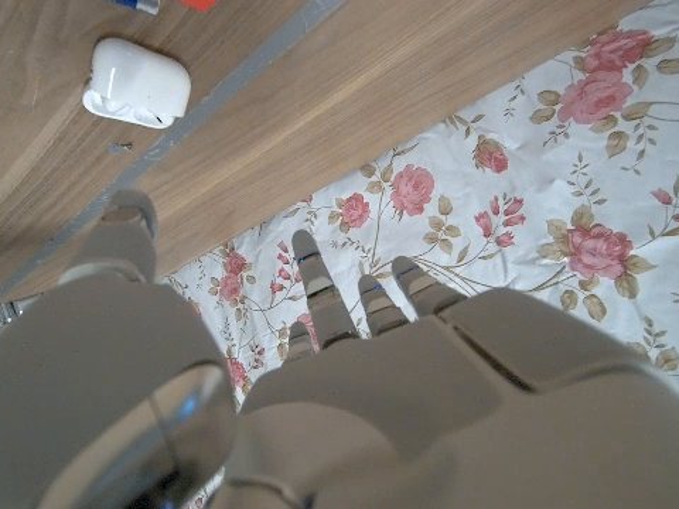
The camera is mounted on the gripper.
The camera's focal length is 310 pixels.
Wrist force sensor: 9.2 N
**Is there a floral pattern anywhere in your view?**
Yes, there is.

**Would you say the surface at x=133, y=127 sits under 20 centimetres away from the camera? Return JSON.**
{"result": false}

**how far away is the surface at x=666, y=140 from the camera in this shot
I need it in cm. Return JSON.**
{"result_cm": 37}

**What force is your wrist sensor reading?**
My wrist force sensor reads 9.2 N.

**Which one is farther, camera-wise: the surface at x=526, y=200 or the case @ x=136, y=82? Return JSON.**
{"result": "surface at x=526, y=200"}

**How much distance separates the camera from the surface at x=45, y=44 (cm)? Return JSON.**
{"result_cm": 16}

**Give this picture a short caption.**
A robot hand hovers beside a wood-grain surface and a rose-patterned covering.

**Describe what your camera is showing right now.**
A grey robotic hand reaches over a wood-grain surface holding a small glossy white case, beside a white covering printed with pink roses and leaves.

